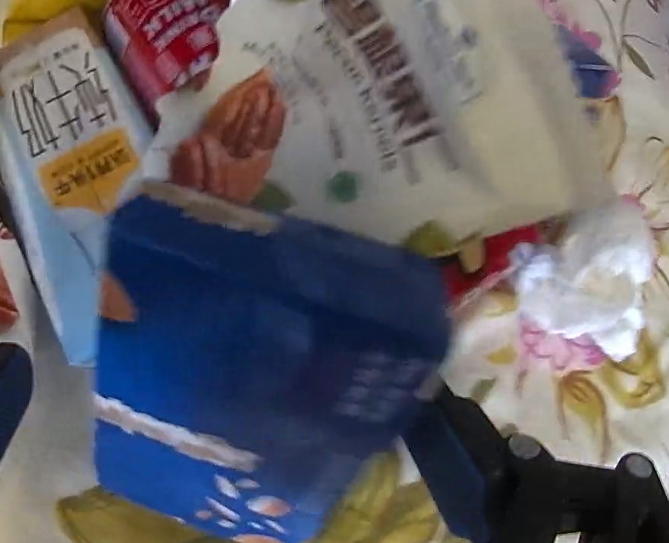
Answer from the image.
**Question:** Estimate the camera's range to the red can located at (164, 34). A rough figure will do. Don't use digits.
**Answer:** twelve centimetres

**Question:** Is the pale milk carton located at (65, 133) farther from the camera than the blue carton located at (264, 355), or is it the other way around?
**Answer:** the pale milk carton

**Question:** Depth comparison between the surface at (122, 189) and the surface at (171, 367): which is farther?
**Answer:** the surface at (122, 189)

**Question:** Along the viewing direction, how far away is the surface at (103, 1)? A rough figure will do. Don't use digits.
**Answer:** thirteen centimetres

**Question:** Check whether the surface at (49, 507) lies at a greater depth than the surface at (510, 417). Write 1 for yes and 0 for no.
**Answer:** 0

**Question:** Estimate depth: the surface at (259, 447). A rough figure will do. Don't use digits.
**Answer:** nine centimetres

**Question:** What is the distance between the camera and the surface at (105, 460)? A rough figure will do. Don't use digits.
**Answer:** ten centimetres

